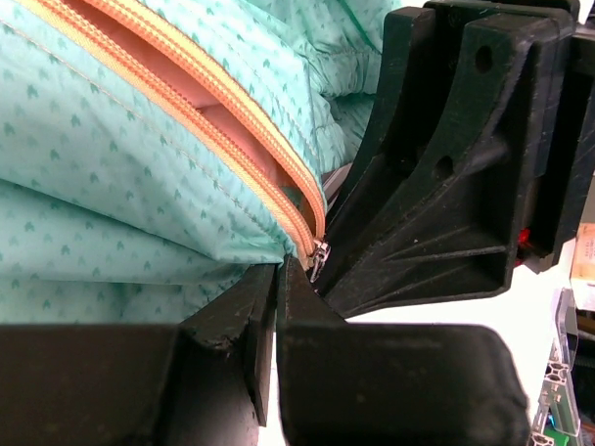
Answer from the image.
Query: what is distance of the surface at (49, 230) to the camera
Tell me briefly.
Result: About 11.0 centimeters from the camera.
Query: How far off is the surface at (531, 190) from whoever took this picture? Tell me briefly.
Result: Maybe 13.9 centimeters.
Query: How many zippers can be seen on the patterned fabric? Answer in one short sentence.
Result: There is one zipper on the fabric.
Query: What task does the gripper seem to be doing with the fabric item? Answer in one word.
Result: Zipping
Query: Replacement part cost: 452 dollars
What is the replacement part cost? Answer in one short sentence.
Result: The replacement part costs 452 dollars.
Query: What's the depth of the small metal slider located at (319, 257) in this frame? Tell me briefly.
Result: 15.4 centimeters, roughly.
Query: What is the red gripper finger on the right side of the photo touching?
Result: The gripper finger on the right is black, not red, and it is touching the end of the zipper.
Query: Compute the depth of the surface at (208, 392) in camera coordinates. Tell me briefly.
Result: Depth: 5.1 centimeters.
